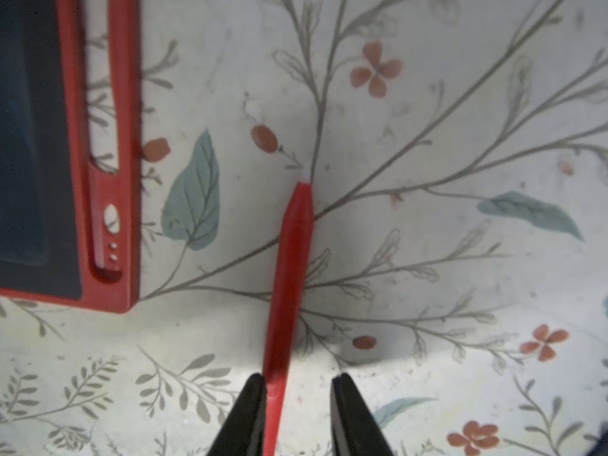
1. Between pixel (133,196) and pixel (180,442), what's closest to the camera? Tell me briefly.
The nearer one is pixel (133,196).
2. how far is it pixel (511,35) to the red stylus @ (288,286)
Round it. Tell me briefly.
About 9 centimeters, straight-line.
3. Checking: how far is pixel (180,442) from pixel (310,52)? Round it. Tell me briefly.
Estimated: 14 centimeters.
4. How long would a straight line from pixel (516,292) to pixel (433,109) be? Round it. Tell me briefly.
Close to 6 centimeters.
